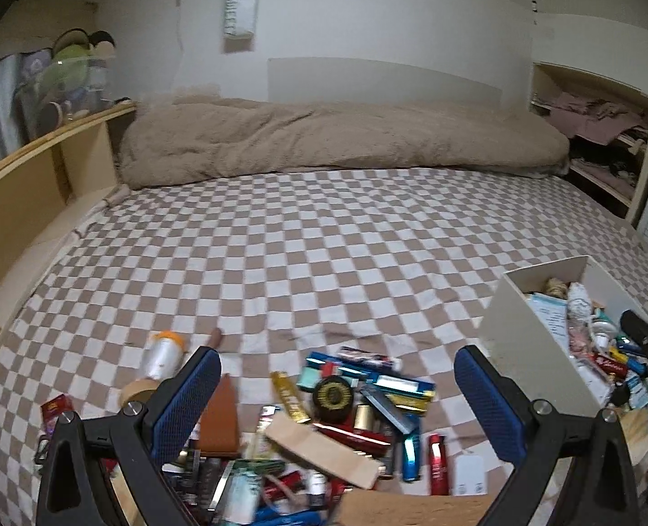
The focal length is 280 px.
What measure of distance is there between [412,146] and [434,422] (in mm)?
848

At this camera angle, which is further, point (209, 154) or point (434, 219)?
point (209, 154)

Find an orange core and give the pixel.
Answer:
[163, 352]

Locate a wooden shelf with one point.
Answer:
[35, 175]

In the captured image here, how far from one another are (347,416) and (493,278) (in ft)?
1.256

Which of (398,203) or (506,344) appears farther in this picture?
(398,203)

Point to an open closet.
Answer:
(600, 131)

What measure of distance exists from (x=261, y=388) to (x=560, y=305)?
1.372 ft

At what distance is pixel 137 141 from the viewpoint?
0.735m

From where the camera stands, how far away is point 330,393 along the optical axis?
0.884 feet

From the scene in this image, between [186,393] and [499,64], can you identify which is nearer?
[186,393]

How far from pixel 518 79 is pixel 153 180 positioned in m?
1.765

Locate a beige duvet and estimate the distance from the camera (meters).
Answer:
(338, 139), 0.869 meters

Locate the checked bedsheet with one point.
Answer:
(292, 238)

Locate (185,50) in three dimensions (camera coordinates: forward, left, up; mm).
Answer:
(788, 579, 871)

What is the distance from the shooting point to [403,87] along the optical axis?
1012mm

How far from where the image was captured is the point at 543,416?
0.053 metres

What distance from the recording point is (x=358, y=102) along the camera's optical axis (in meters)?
1.040

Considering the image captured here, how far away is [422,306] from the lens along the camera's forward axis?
409 millimetres

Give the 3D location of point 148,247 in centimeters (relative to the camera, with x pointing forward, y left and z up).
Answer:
(53.4, 39.2, 3.7)

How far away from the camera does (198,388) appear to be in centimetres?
8.8

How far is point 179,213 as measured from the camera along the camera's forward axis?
657 mm

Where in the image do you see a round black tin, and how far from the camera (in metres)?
(333, 396), 0.269 metres
